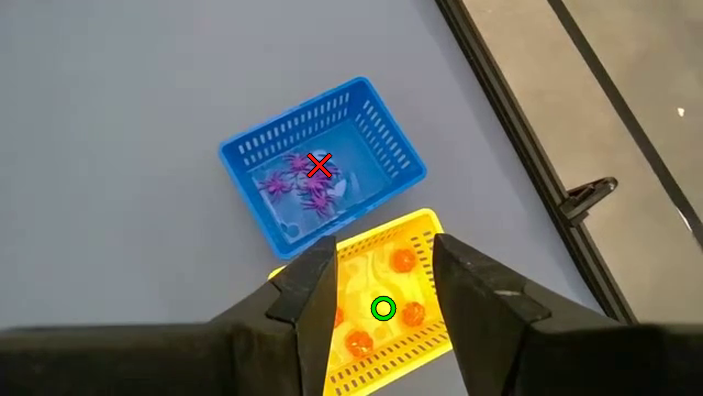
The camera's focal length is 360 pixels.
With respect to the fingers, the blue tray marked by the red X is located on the left.
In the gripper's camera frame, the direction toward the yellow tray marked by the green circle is down.
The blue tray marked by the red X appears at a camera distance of 36.2cm.
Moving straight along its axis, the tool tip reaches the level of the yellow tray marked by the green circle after 18.2cm.
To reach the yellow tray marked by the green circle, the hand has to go right.
